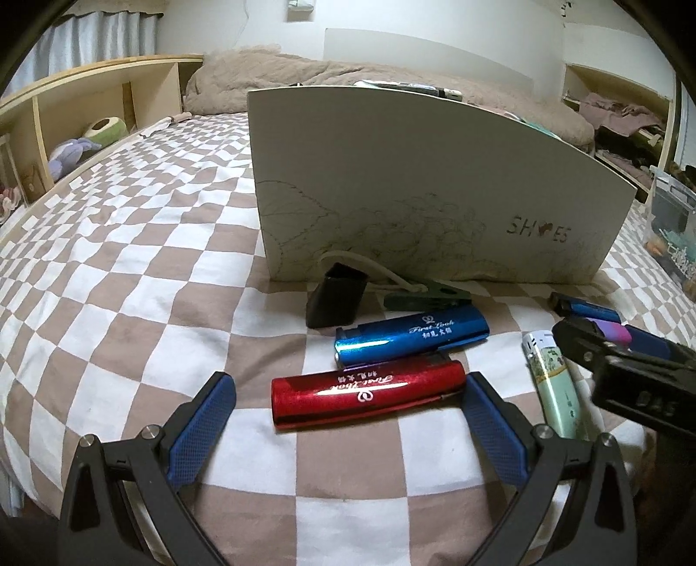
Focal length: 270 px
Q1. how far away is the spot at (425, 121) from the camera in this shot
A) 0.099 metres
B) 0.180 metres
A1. A) 0.099 metres

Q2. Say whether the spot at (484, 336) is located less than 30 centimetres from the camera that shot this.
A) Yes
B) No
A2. A) Yes

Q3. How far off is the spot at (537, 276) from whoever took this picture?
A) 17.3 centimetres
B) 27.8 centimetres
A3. A) 17.3 centimetres

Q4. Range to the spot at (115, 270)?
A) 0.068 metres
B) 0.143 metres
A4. B) 0.143 metres

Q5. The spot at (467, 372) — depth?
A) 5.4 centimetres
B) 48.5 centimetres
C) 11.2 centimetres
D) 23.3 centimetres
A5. C) 11.2 centimetres

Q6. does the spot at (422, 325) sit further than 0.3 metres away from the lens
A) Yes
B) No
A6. B) No

